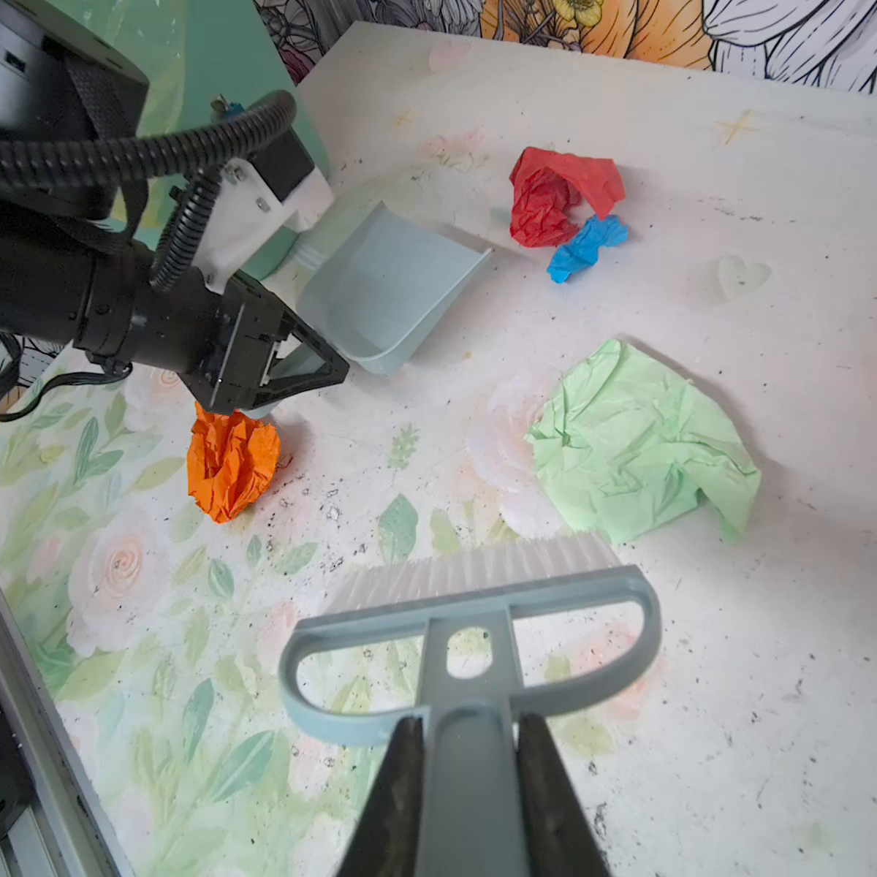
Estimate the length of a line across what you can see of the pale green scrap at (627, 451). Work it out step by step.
True span: about 13.3 cm
Edge pixels: (548, 401), (744, 527)
Apparent span = sqrt((744 - 548)^2 + (527 - 401)^2) = 233 px
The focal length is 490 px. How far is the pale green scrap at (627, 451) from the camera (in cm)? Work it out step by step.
Distance = focal length * true span / apparent span = 490 * 13.3 / 233 = 28.0 cm
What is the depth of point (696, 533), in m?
0.283
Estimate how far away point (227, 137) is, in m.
0.174
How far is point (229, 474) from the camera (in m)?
0.376
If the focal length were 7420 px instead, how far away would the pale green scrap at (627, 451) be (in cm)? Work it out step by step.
Distance = focal length * true span / apparent span = 7420 * 13.3 / 233 = 423.5 cm
